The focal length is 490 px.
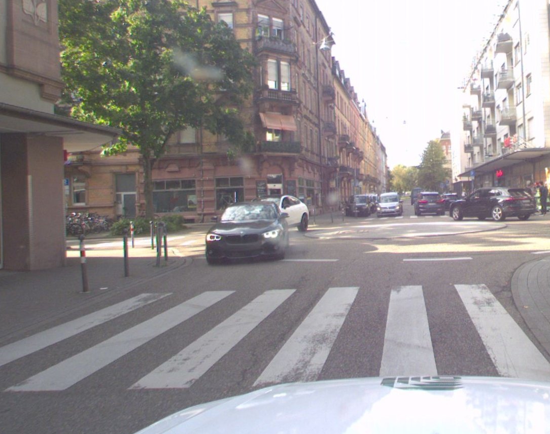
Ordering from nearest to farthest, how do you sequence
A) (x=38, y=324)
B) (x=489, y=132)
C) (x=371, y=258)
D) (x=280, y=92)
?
(x=38, y=324) → (x=371, y=258) → (x=280, y=92) → (x=489, y=132)

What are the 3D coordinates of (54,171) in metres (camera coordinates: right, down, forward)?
(-4.68, -1.06, 12.96)

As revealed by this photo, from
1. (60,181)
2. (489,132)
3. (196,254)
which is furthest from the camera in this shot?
(489,132)

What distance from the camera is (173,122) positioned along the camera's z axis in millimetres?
30573

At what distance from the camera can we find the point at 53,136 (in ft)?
42.3

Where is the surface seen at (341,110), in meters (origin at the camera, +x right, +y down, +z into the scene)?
(8.64, -13.28, 61.47)

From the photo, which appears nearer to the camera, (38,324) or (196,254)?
(38,324)

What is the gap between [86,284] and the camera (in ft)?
30.6

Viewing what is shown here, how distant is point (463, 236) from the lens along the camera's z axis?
1444 cm

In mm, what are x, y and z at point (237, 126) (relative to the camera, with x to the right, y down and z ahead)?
(-1795, -5121, 29432)

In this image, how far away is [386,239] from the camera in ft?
49.6

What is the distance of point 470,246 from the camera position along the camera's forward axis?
11912mm

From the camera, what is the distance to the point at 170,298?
8.24 meters

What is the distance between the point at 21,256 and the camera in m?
12.3

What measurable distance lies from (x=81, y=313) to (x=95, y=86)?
49.3 feet

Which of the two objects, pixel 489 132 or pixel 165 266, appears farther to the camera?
pixel 489 132

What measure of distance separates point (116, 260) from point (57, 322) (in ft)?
23.7

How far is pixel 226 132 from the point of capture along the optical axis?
96.3 feet

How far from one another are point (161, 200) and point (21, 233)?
24178mm

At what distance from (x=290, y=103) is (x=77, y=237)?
2688 cm

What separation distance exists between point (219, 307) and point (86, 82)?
16095 mm

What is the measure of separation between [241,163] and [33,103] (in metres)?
22.4

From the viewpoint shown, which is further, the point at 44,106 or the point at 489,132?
the point at 489,132
